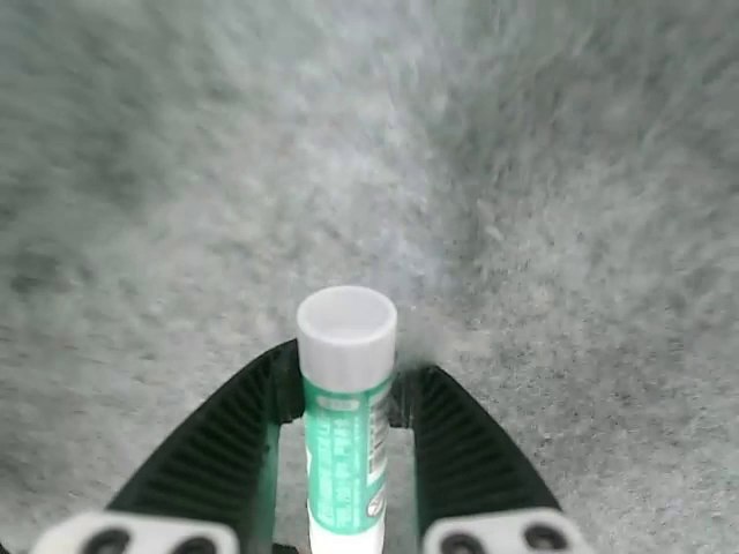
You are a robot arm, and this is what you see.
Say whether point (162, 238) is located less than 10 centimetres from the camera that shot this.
no

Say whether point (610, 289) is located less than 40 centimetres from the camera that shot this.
yes

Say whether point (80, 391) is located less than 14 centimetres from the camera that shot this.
no

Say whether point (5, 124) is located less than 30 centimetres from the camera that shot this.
yes

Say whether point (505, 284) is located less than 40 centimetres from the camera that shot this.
yes

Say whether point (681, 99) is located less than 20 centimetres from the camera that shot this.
yes

